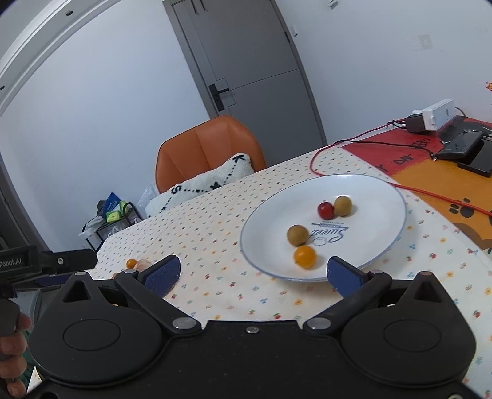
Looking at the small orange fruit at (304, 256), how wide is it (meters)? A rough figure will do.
About 0.03 meters, judging by the image.
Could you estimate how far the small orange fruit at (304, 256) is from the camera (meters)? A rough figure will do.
Approximately 0.24 meters.
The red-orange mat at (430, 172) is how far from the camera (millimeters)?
About 307 millimeters from the camera.
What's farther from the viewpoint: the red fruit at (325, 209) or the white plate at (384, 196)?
The red fruit lies farther out.
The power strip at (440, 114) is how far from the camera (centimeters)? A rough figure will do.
I'd estimate 38 centimeters.
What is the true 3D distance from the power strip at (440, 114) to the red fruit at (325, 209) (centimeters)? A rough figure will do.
My estimate is 42 centimeters.
